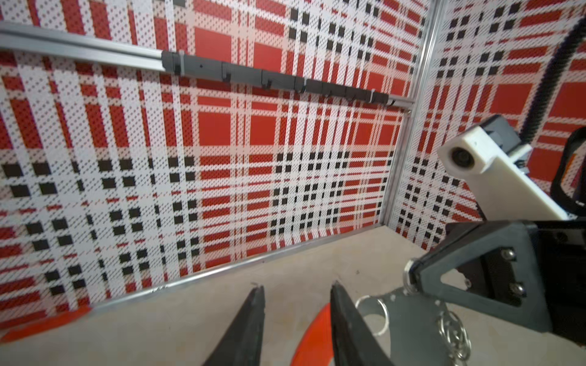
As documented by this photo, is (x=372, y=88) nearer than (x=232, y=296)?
No

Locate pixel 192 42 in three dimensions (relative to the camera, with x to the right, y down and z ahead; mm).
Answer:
(-199, -245, 386)

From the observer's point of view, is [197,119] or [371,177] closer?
[197,119]

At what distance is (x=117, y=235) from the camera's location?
437 millimetres

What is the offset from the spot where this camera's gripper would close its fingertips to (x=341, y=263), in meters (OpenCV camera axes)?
(0.131, 0.177, 0.512)

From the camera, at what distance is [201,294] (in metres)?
0.469

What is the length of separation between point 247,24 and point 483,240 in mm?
497

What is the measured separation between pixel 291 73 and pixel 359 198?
50.3 centimetres

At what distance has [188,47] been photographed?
1.267ft

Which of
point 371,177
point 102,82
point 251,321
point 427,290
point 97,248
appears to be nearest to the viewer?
point 251,321

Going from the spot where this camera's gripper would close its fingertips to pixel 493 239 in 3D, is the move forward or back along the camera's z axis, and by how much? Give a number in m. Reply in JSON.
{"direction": "forward", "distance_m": 0.050}

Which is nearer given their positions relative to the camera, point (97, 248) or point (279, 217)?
point (97, 248)

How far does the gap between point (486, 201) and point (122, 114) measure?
54.1cm

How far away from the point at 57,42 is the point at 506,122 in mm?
544

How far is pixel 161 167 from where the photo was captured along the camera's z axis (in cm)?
43.8

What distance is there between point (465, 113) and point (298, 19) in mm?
562

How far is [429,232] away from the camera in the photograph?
75.7cm

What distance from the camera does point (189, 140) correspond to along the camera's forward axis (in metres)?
0.448

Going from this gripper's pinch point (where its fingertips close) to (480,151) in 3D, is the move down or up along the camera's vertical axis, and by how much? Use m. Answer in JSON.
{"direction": "up", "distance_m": 0.072}

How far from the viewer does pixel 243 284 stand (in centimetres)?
50.6

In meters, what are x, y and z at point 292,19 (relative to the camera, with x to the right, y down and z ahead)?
(-0.012, -0.338, 0.460)

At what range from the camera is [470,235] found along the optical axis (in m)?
0.158

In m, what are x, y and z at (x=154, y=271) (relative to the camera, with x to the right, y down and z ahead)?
(-0.352, 0.208, 0.504)

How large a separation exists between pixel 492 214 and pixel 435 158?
2.033ft

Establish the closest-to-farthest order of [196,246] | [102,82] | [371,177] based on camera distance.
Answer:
[102,82], [196,246], [371,177]

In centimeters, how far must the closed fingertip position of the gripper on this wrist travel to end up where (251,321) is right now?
2.8

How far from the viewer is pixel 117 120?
0.374 metres
